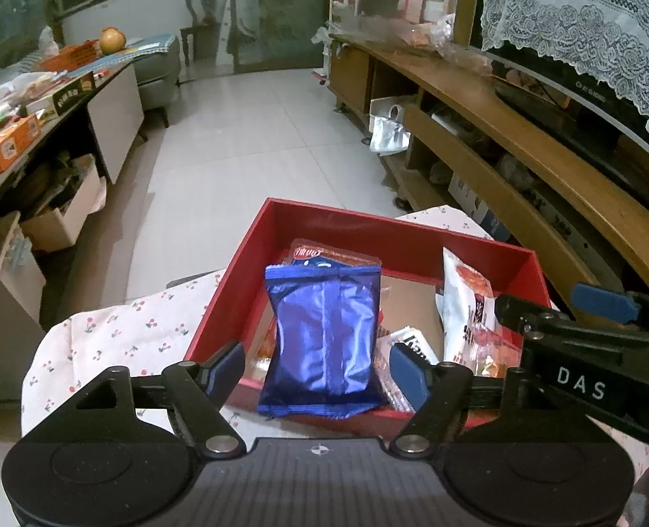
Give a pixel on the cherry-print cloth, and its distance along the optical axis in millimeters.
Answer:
(117,329), 273 millimeters

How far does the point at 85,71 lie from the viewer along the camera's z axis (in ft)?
2.868

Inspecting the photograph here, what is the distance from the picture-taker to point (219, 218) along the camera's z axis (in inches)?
33.93

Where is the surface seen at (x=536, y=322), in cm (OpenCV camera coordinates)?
(9.2, 2.5, 11.7)

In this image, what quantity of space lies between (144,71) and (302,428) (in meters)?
1.477

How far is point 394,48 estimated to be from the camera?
0.835 metres

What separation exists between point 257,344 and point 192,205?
737 mm

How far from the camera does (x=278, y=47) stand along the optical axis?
2135mm

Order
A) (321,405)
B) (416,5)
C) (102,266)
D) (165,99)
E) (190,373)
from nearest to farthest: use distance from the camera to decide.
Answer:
1. (190,373)
2. (321,405)
3. (102,266)
4. (416,5)
5. (165,99)

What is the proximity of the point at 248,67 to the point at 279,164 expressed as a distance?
1.631 m

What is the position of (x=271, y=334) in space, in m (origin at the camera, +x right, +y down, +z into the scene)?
(-0.048, 0.064, 0.288)

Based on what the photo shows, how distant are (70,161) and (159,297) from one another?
2.121 ft

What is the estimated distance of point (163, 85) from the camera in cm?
115.8

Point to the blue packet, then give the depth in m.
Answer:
(325, 342), 0.189 m

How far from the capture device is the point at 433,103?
652 millimetres

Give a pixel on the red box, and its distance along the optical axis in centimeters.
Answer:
[396, 235], 31.3 centimeters

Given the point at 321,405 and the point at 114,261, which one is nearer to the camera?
the point at 321,405

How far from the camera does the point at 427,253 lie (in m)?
0.318

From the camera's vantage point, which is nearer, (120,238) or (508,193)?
(508,193)

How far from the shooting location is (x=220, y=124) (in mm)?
1331
